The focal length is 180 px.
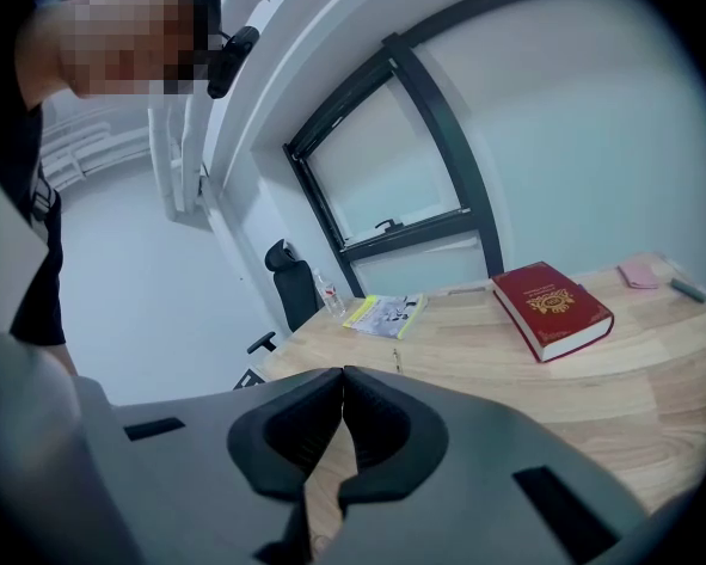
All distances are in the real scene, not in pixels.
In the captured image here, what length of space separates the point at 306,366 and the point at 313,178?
3.828 ft

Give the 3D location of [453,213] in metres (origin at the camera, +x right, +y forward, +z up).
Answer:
(0.471, 0.751, 0.321)

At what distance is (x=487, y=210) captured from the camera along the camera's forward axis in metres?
0.614

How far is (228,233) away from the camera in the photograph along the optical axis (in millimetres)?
1300

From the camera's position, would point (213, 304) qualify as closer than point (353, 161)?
No

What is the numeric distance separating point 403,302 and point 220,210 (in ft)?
5.314

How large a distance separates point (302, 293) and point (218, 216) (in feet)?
3.400

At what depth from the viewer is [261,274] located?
152.4 centimetres

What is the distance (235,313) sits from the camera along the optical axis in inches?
62.49

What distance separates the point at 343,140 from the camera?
0.876m

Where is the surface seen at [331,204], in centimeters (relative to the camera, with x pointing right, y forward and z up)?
(-14.9, 119.7, 54.9)

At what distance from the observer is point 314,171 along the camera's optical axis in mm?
1111

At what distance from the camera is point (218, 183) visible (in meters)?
1.294

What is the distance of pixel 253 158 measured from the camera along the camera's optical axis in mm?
903

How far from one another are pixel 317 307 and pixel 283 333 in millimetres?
740

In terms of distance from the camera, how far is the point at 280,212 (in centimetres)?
102.6

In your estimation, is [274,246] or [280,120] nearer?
[280,120]

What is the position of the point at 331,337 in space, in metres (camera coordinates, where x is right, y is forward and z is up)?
(-0.080, 0.654, -0.207)

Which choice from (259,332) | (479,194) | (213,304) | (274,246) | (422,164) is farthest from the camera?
(259,332)

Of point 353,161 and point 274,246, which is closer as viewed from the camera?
point 353,161

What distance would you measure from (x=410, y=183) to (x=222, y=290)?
183.1cm

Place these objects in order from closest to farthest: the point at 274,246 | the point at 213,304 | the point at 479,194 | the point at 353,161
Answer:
the point at 479,194 → the point at 353,161 → the point at 274,246 → the point at 213,304

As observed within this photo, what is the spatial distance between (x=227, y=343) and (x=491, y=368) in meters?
1.966
